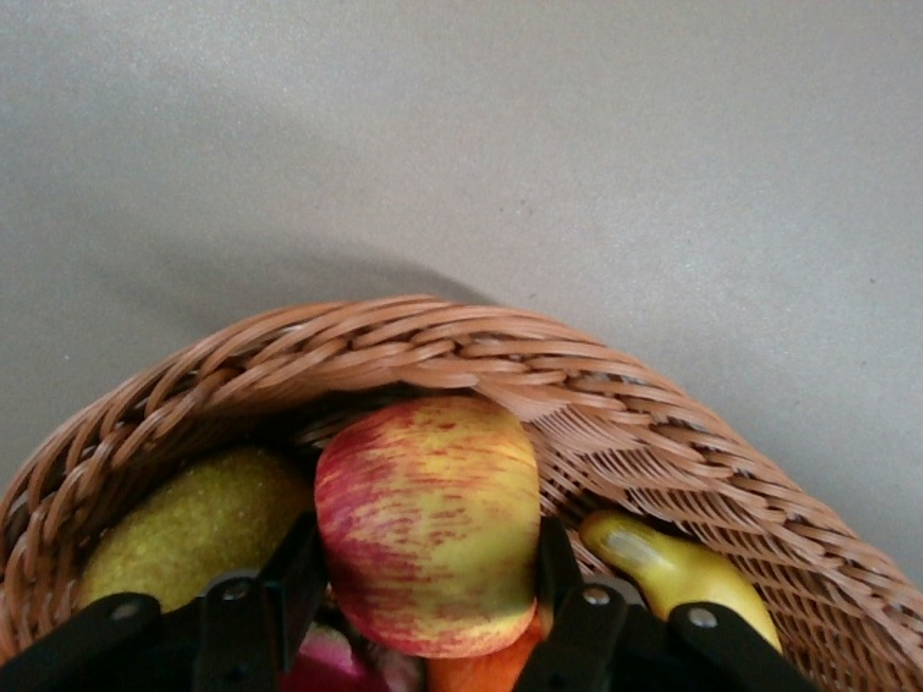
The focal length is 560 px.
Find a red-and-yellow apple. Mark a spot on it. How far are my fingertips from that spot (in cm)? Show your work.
Where the fingertips would meet: pixel (430, 562), depth ≈ 16.4 cm
Red-and-yellow apple: pixel (429, 526), depth ≈ 12.1 cm
Forward = object depth - fingertip depth = 12.1 - 16.4 = -4.3 cm
Right of the fingertips ≈ 0.2 cm
Down from the fingertips ≈ -2.4 cm
Straight-line distance = √(forward² + right² + down²) = √((-4.3)² + 0.2² + (-2.4)²) = 4.9 cm
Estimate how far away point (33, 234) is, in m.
0.18
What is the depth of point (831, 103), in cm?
18.5
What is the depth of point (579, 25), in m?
0.17
